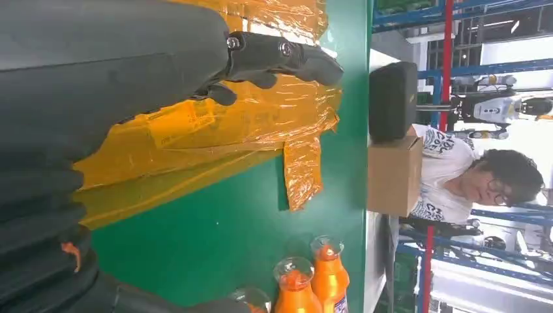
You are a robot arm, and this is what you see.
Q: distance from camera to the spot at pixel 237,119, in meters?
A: 0.348 meters
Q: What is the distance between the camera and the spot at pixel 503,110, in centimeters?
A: 288.6 centimeters
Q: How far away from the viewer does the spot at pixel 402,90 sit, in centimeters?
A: 79.9 centimeters
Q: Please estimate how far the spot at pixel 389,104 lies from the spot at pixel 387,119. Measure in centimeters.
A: 4.5 centimeters
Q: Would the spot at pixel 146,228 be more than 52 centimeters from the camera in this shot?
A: Nope
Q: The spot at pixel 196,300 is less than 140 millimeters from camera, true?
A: Nope
